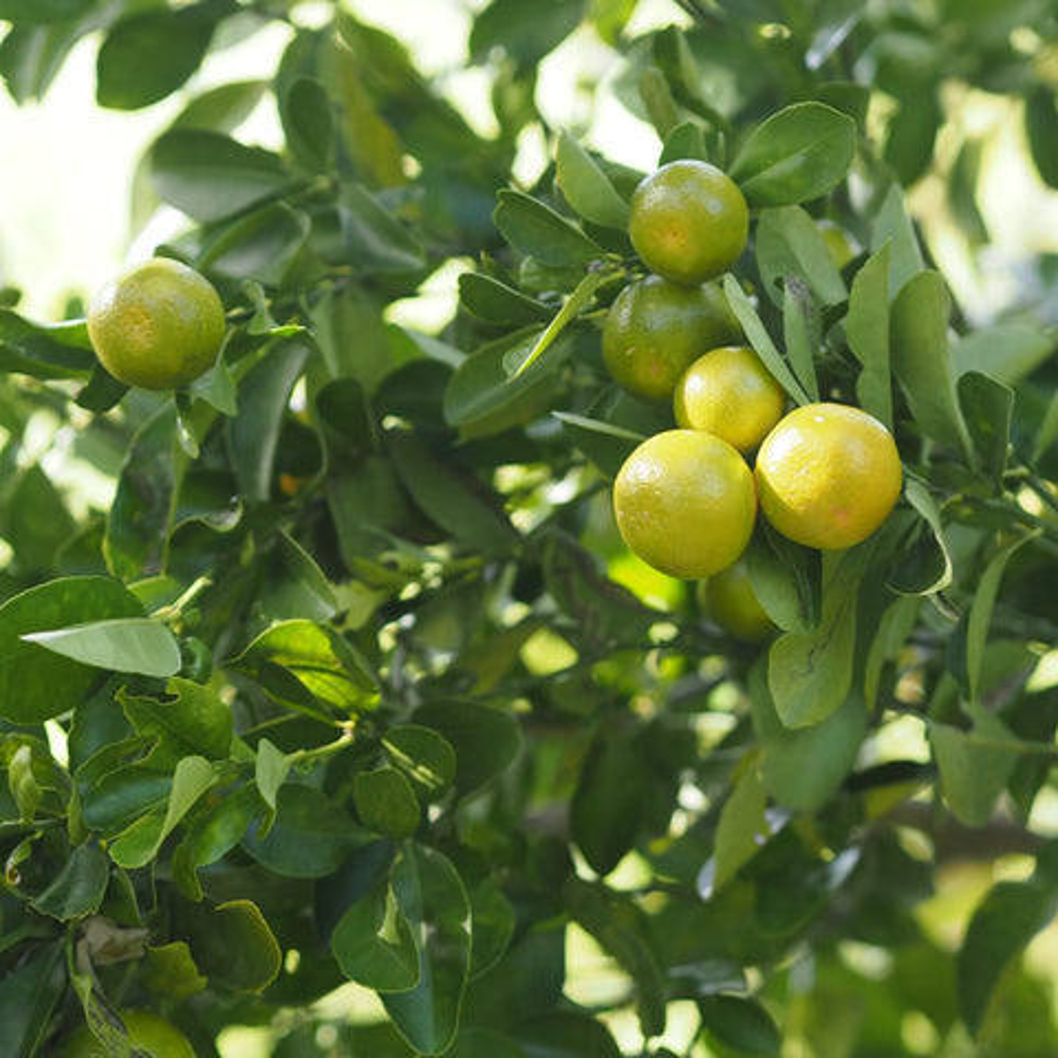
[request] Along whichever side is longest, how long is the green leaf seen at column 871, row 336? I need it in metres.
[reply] 0.045 m.
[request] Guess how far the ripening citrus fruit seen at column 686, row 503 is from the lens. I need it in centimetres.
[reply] 47.7 cm.
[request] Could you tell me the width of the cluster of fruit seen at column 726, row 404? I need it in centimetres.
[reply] 6.3 cm.
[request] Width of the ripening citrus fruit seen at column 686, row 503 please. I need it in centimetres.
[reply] 3.5 cm.
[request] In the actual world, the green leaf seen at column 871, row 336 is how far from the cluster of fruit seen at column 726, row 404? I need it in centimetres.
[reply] 4.9 cm.
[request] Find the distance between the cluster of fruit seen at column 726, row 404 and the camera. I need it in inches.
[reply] 19.6 in.
